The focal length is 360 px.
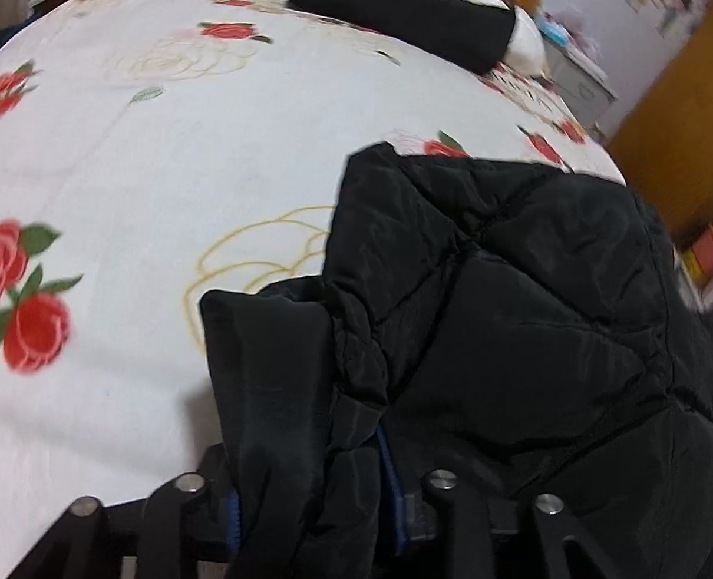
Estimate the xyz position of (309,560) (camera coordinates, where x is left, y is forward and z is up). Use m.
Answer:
(0.009, 0.066, -0.062)

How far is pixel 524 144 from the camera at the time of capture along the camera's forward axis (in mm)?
542

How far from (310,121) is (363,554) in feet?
1.13

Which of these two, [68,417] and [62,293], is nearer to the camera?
[68,417]

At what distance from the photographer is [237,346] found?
3.81 inches

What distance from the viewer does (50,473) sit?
9.9cm

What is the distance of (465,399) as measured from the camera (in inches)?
5.54

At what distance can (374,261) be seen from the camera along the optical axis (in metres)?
0.13

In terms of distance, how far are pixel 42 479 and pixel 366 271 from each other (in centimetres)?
16.6

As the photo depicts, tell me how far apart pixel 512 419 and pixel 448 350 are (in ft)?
0.14

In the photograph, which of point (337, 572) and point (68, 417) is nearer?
point (337, 572)

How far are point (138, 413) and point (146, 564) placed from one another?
11.1cm

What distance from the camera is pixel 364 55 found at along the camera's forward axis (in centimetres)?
50.1

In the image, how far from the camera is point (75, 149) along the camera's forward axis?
0.21 m

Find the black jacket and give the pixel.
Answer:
(523,326)

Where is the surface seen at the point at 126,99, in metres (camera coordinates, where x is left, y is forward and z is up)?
(0.213, 0.263, 0.191)

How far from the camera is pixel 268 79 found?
0.35 metres

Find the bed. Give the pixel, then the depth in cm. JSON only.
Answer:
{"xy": [141, 149], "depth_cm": 23.1}
